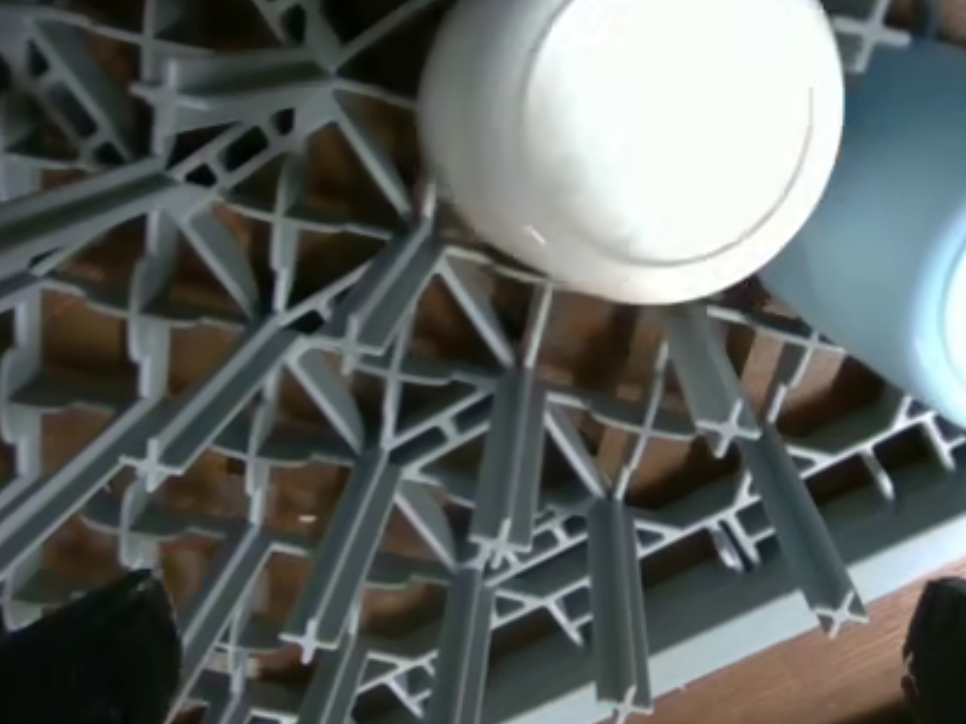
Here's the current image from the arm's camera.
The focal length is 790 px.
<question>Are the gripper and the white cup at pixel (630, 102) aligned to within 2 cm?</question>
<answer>No</answer>
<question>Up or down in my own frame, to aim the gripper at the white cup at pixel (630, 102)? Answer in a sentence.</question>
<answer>It's up.</answer>
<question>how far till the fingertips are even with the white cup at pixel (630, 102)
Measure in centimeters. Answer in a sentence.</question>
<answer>That'd be 5 cm.</answer>
